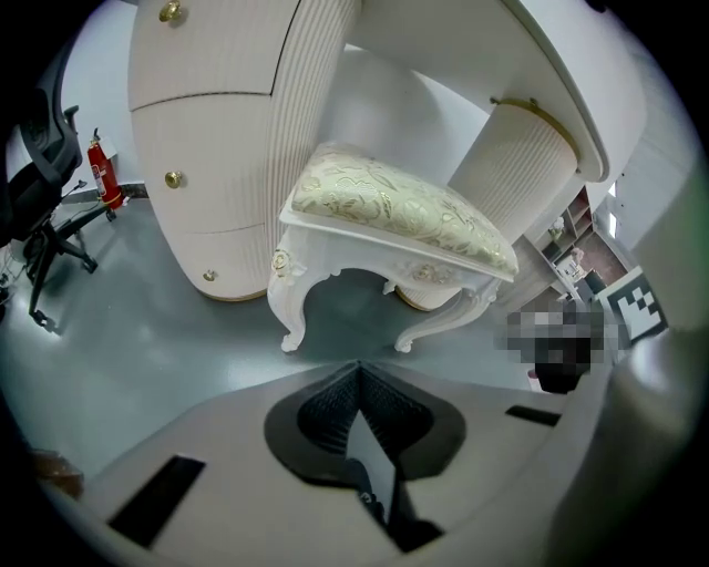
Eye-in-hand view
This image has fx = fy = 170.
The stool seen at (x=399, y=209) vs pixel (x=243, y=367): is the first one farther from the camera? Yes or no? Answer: No
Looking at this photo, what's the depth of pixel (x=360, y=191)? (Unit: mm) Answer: 140 millimetres
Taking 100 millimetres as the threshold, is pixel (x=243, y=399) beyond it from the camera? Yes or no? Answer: No
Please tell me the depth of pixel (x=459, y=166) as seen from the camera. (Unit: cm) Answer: 41.8 centimetres
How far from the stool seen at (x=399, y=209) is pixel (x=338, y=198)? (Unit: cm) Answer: 6.0 centimetres
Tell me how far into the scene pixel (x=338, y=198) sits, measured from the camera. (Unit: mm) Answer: 133 millimetres
